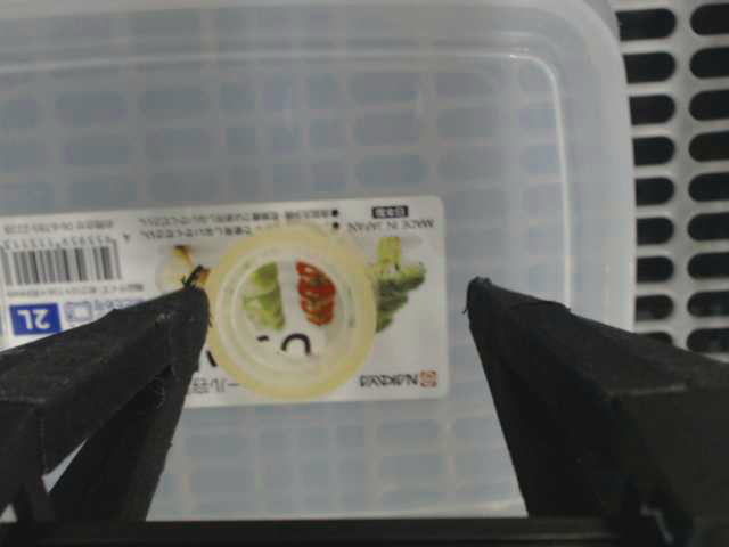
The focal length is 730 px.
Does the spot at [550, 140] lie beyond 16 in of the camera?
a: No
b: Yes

a

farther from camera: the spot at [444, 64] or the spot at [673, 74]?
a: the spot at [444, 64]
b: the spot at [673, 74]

b

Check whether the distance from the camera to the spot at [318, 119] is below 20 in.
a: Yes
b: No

a

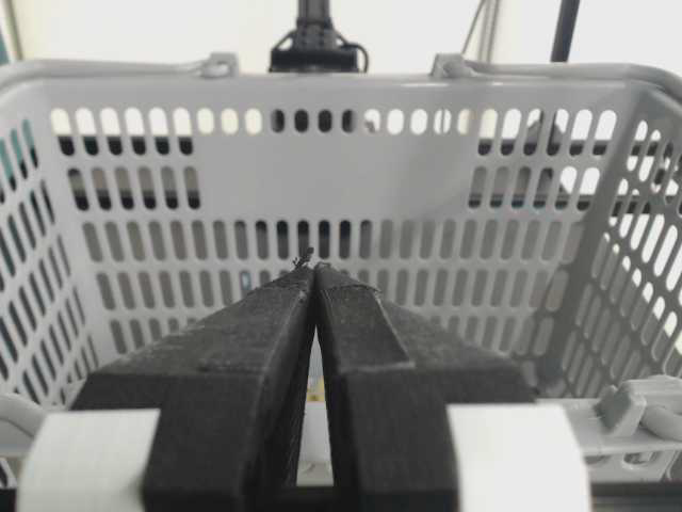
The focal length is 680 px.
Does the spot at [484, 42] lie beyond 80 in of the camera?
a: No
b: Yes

a

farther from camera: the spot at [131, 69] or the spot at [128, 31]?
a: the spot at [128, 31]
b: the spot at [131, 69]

a

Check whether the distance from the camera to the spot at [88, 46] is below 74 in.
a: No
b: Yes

b

